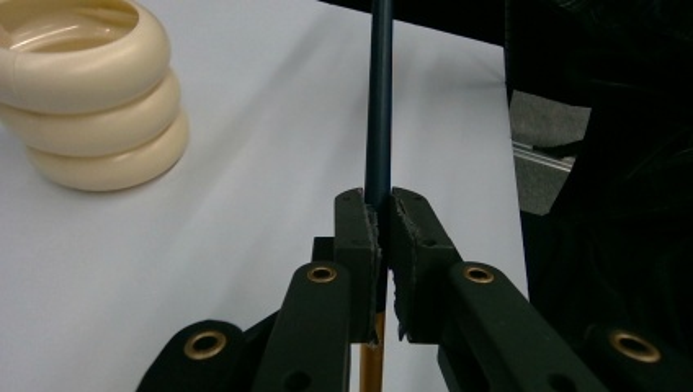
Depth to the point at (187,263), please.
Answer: That's 0.223 m.
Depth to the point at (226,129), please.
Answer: That's 0.306 m.
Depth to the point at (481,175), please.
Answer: That's 0.317 m.
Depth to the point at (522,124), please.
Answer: That's 1.578 m.
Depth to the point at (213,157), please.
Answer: That's 0.283 m.
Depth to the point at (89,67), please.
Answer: That's 0.182 m.
